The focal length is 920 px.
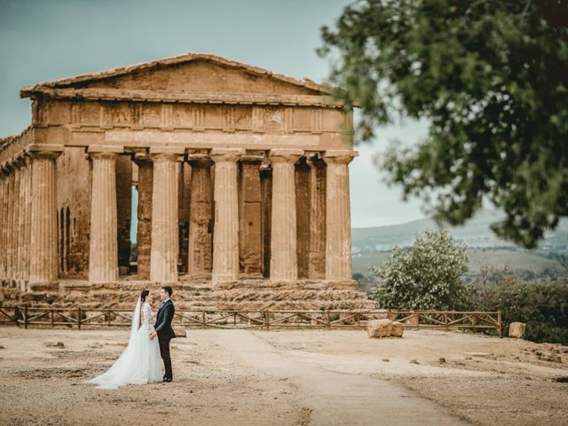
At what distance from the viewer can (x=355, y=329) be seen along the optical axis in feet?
117

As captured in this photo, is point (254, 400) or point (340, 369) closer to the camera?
point (254, 400)

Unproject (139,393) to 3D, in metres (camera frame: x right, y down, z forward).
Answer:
(-2.68, 3.36, 17.02)

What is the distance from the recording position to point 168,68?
39.2m

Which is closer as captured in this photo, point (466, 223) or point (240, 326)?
point (466, 223)

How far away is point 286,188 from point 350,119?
4099mm

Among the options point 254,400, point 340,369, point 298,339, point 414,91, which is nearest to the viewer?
point 414,91

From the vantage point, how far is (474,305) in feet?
173

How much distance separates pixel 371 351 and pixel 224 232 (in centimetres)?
1282

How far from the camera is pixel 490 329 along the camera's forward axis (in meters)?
45.1

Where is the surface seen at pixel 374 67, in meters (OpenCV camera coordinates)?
(1.19, -1.91, 12.07)

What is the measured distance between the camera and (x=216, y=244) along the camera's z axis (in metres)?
39.1

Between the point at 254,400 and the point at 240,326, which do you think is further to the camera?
the point at 240,326

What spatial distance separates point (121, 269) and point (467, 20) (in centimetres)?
3422

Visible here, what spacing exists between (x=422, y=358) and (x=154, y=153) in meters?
17.1

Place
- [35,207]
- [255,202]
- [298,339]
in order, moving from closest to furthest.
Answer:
[298,339] < [35,207] < [255,202]

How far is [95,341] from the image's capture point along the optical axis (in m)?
28.6

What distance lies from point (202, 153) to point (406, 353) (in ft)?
52.7

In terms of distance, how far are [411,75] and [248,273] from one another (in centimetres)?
3221

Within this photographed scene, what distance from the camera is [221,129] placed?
39406 millimetres

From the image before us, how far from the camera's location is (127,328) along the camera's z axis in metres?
33.8

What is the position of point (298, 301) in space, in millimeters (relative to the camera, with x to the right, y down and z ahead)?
(608, 3666, 38000)

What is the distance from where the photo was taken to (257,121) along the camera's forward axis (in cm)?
3956
